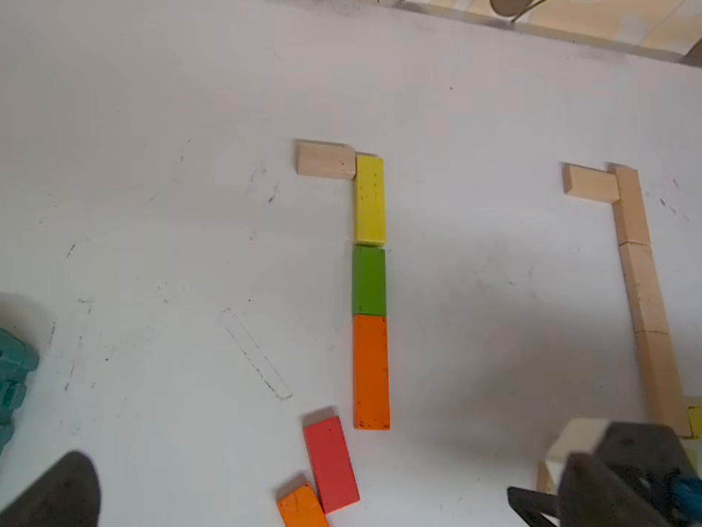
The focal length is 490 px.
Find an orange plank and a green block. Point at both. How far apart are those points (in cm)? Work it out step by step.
Orange plank: pixel (368, 325), depth ≈ 43.8 cm
Green block: pixel (368, 258), depth ≈ 46.4 cm
Offset across the image ≈ 5.3 cm
Depth offset = 46.4 - 43.8 = 2.6 cm
Distance = sqrt(offset across the image^2 + depth offset^2) = sqrt(5.3^2 + 2.6^2) = 5.9 cm
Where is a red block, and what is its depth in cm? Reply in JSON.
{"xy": [325, 436], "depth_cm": 40.1}
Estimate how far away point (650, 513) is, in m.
0.08
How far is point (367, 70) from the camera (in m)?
0.57
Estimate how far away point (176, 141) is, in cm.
48.9
